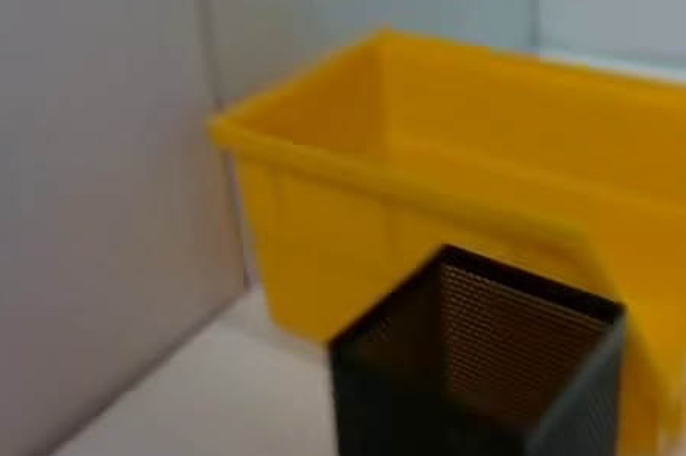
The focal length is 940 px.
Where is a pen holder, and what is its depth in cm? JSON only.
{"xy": [484, 388], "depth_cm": 35.0}
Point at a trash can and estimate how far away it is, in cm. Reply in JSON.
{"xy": [515, 190], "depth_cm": 49.5}
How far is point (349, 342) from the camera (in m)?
0.301
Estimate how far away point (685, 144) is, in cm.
43.3
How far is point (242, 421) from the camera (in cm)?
41.8
